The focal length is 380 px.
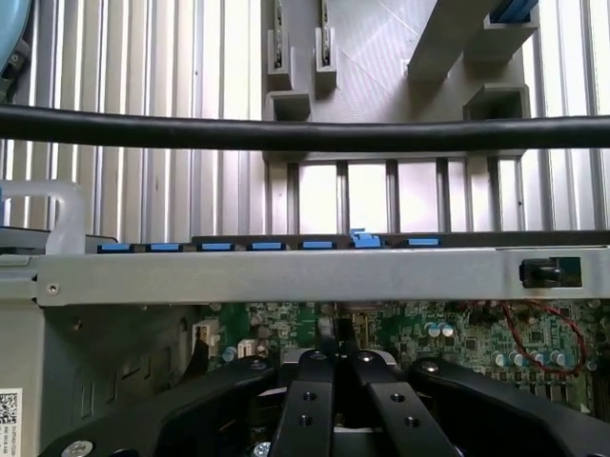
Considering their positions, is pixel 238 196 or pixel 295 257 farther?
pixel 238 196

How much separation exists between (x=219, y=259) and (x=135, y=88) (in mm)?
256

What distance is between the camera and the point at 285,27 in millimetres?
289

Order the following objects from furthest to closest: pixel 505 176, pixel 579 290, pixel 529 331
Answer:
pixel 505 176 → pixel 529 331 → pixel 579 290

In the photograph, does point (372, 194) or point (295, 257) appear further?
point (372, 194)

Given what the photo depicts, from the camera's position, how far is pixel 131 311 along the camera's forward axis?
189 millimetres

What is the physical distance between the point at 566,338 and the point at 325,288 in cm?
23.2

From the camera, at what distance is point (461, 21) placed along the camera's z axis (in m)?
0.226

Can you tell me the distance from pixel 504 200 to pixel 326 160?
14.4cm

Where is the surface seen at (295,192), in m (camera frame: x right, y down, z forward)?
(-0.007, -0.032, 0.300)

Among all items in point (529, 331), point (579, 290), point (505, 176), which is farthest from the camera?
point (505, 176)

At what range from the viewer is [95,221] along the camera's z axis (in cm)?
30.5

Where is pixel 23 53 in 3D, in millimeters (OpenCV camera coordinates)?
(-235, -150, 310)

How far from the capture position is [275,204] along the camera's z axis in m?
0.300

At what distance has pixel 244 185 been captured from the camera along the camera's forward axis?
0.302 meters

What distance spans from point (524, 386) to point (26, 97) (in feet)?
1.480

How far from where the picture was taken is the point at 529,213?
0.291 m

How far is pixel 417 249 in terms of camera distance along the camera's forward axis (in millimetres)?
123

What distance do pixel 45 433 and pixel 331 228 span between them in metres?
0.213

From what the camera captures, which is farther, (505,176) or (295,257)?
(505,176)

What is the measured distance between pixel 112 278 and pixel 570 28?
0.379 meters

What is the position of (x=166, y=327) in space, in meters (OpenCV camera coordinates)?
(-0.087, 0.059, 0.236)

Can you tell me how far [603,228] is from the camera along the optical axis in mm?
287
